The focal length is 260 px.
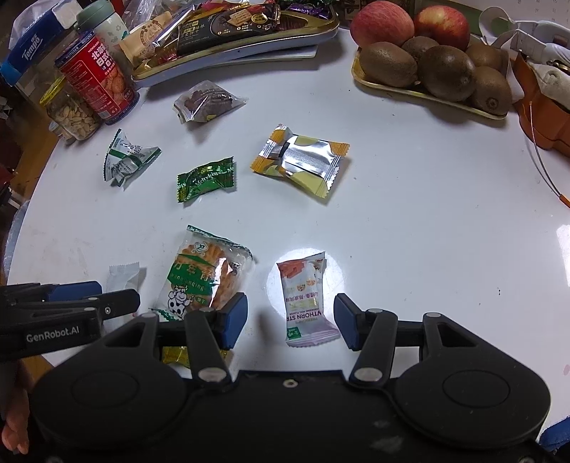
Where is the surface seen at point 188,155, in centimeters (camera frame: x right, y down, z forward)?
(-11.2, -8.5, 26.5)

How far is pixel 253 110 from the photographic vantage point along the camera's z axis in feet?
0.895

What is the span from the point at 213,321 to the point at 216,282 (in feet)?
0.280

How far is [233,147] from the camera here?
257 millimetres

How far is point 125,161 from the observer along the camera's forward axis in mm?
254

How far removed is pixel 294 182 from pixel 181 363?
17.3 cm

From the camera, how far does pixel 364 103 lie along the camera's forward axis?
0.251 metres

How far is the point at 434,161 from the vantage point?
21.3 cm

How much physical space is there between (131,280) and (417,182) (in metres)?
0.270

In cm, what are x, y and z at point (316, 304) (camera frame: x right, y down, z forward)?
(1.6, 4.7, 17.0)

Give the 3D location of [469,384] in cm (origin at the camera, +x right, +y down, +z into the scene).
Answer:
(4.2, 3.6, 4.5)

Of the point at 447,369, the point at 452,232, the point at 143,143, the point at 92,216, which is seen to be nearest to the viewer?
the point at 447,369

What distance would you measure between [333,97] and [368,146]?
7.9cm

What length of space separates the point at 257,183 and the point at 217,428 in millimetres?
212

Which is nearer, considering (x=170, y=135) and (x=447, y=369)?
(x=447, y=369)

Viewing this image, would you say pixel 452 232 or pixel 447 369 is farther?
pixel 452 232

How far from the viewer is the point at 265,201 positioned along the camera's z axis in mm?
226

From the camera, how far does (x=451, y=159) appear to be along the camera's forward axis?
211mm

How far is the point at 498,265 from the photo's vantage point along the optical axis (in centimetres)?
16.9

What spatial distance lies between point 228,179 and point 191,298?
4.34 inches

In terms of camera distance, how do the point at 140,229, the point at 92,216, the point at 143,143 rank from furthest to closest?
the point at 143,143 → the point at 92,216 → the point at 140,229

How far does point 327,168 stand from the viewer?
0.211 metres
